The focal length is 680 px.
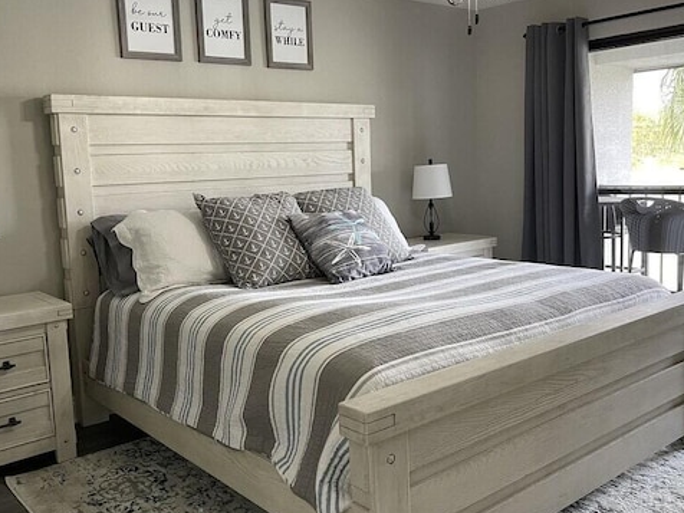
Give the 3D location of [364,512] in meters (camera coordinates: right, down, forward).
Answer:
(0.05, 0.64, 1.72)

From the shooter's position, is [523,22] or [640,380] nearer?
[640,380]

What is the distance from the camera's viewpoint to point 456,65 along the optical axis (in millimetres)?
5053

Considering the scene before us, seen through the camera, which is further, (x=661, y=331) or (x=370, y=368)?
(x=661, y=331)

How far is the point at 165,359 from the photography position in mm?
2634

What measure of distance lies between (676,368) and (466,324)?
106 cm

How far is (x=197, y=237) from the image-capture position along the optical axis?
3.15 metres

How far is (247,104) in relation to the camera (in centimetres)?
377

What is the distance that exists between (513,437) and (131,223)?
1.92 m

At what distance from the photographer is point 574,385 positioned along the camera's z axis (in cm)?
228

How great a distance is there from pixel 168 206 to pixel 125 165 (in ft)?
1.03

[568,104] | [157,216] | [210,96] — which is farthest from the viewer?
[568,104]

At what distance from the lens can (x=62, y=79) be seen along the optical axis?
10.6 feet

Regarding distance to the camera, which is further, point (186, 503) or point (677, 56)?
point (677, 56)

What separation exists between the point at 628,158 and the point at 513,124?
2.85ft

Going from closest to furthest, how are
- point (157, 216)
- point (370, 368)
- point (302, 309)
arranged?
point (370, 368) → point (302, 309) → point (157, 216)

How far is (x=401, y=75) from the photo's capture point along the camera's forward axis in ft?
15.5

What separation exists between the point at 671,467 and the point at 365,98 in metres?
2.83

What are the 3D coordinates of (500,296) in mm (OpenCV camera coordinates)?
(600, 152, 2608)

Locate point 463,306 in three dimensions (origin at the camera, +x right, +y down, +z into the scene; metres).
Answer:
(0.43, 0.18, 2.44)

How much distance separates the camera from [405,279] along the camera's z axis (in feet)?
9.87

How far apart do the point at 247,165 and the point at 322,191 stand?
465 millimetres

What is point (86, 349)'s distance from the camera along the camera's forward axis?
130 inches
